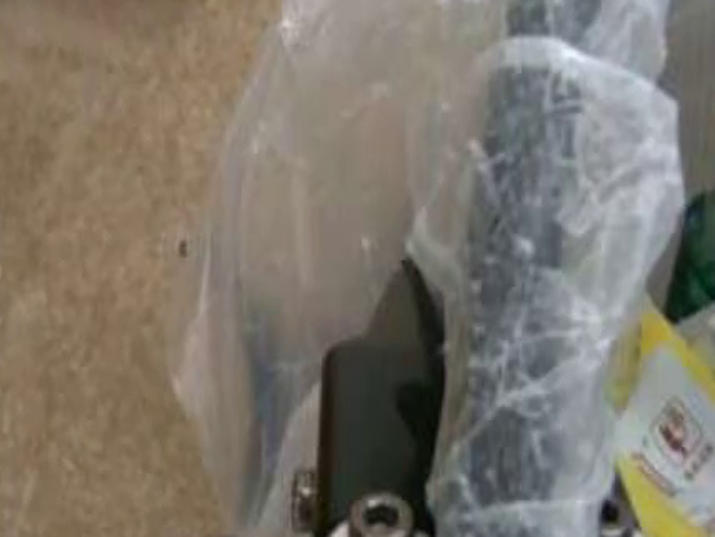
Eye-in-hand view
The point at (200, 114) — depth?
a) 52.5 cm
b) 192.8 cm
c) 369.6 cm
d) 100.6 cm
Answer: a)
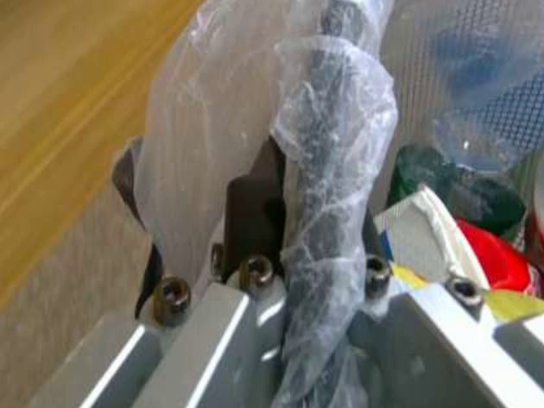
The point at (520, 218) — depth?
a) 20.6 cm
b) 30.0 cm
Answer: a)
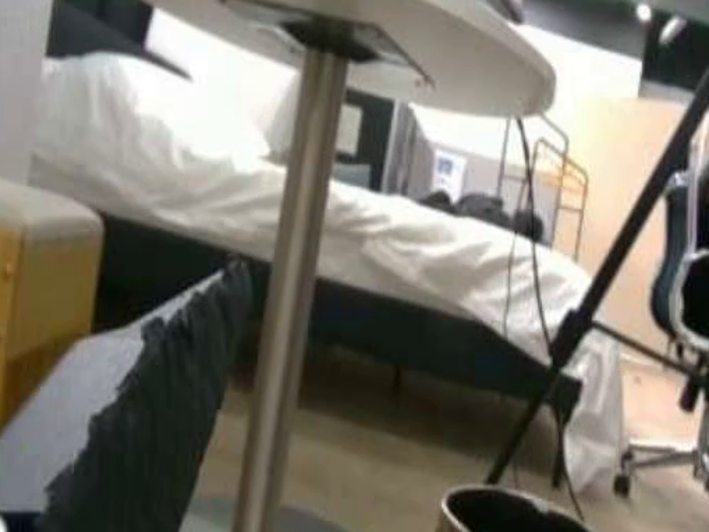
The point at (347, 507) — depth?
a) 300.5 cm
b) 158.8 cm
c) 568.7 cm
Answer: b)
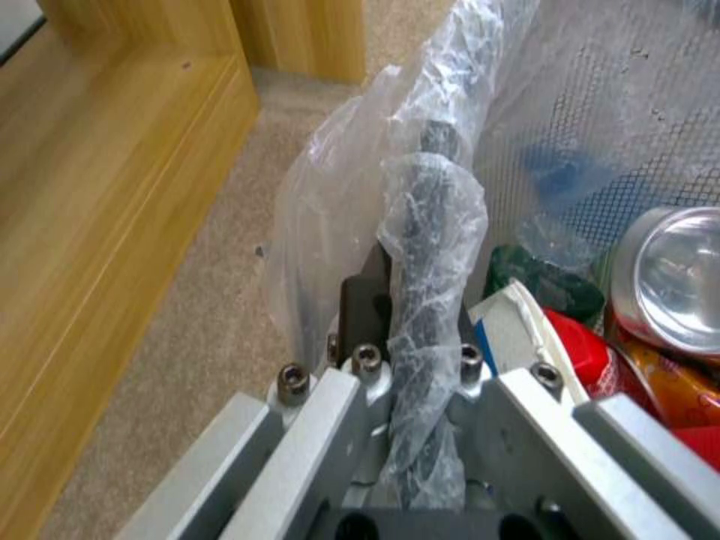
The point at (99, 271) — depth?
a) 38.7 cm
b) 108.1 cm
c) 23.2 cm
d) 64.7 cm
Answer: a)
